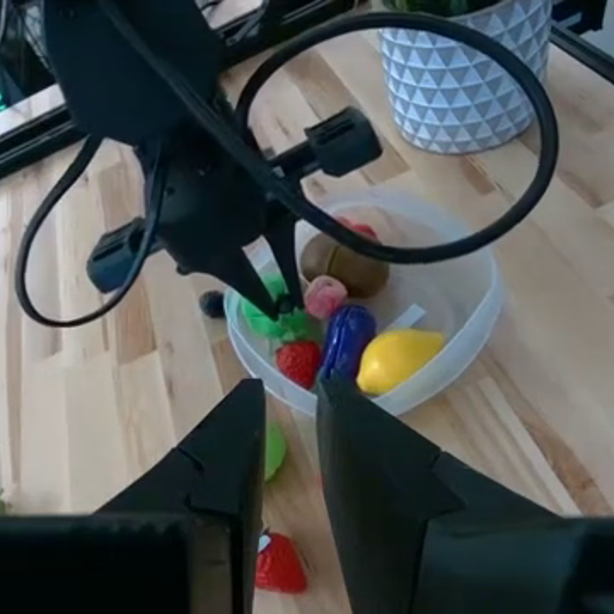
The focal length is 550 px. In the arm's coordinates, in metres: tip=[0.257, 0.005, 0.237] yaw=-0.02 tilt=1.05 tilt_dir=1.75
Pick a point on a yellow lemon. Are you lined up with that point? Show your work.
Yellow lemon: at (399, 352)
Going straight down, the gripper lands: below the image
Offset right in the image ≈ 0.014 m
Offset up in the image ≈ 0.133 m
Image right, in the arm's axes = (cos(yaw), sin(yaw)) = (cos(-0.02), sin(-0.02)) = (1.000, -0.020)
Image up, in the arm's axes = (-sin(yaw), cos(yaw)) = (0.020, 1.000)
Move = offset right × image right + offset up × image up = 0.014 × (1.000, -0.020) + 0.133 × (0.020, 1.000) = (0.017, 0.133) m
Goal = tip + move = (0.257, 0.005) + (0.017, 0.133) = (0.274, 0.138) m
Distance to move = √(0.017² + 0.133²) = 0.134 m
Lined up (within 0.02 m)? 0.134 ≥ 0.02, so no
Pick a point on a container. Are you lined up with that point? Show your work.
Container: at (456, 287)
Going straight down, the gripper lands: below the image
Offset right in the image ≈ 0.062 m
Offset up in the image ≈ 0.212 m
Image right, in the arm's axes = (cos(yaw), sin(yaw)) = (cos(-0.02), sin(-0.02)) = (1.000, -0.020)
Image up, in the arm's axes = (-sin(yaw), cos(yaw)) = (0.020, 1.000)
Move = offset right × image right + offset up × image up = 0.062 × (1.000, -0.020) + 0.212 × (0.020, 1.000) = (0.066, 0.211) m
Goal = tip + move = (0.257, 0.005) + (0.066, 0.211) = (0.323, 0.216) m
Distance to move = √(0.066² + 0.211²) = 0.221 m
Lined up (within 0.02 m)? 0.221 ≥ 0.02, so no
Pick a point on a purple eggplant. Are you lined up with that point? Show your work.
Purple eggplant: at (353, 326)
Going straight down, the gripper lands: below the image
Offset right in the image ≈ -0.011 m
Offset up in the image ≈ 0.167 m
Image right, in the arm's axes = (cos(yaw), sin(yaw)) = (cos(-0.02), sin(-0.02)) = (1.000, -0.020)
Image up, in the arm's axes = (-sin(yaw), cos(yaw)) = (0.020, 1.000)
Move = offset right × image right + offset up × image up = -0.011 × (1.000, -0.020) + 0.167 × (0.020, 1.000) = (-0.008, 0.167) m
Goal = tip + move = (0.257, 0.005) + (-0.008, 0.167) = (0.249, 0.172) m
Distance to move = √((-0.008)² + 0.167²) = 0.167 m
Lined up (within 0.02 m)? 0.167 ≥ 0.02, so no
